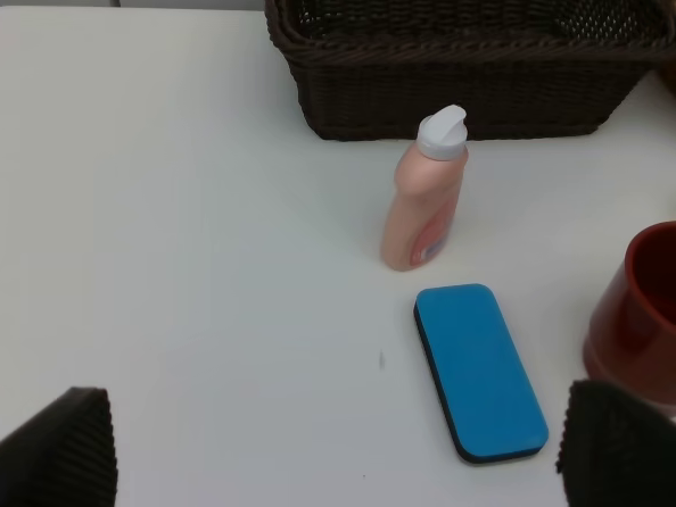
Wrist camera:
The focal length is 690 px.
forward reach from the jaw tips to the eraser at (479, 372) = 24.7 centimeters.
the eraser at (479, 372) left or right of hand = Right.
